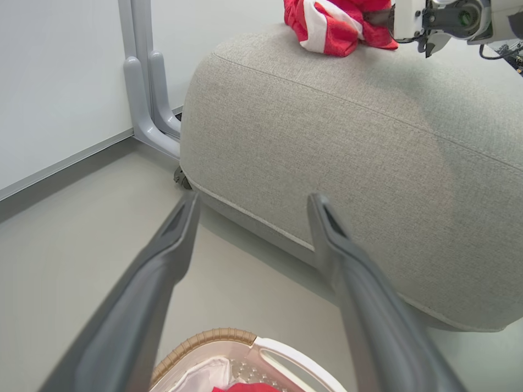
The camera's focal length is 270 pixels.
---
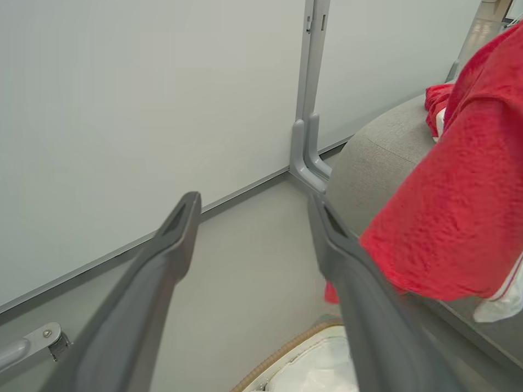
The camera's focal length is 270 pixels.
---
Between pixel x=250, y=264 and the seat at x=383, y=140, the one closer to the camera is the seat at x=383, y=140.
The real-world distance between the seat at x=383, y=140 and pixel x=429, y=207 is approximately 34.2 cm.
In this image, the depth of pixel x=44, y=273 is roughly 58.3 cm.
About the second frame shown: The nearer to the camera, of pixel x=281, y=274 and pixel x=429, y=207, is pixel x=429, y=207.
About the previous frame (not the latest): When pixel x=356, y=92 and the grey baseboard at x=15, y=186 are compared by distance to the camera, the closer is pixel x=356, y=92.
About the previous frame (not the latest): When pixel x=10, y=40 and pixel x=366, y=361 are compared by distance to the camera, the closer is pixel x=366, y=361.
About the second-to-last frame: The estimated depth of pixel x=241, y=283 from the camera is 49.9 cm.
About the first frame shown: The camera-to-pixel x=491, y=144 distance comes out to 29.6 cm.
